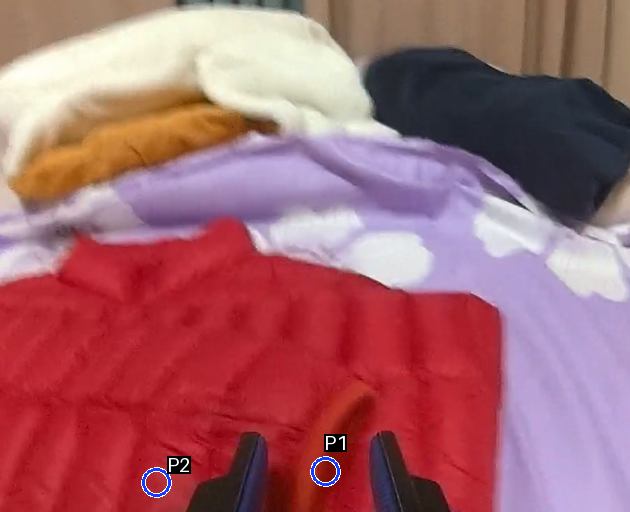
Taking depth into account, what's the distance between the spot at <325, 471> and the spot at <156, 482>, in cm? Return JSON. {"estimate_cm": 6.5}
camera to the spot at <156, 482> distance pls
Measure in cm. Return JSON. {"estimate_cm": 13.8}
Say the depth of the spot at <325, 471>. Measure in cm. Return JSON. {"estimate_cm": 14.3}
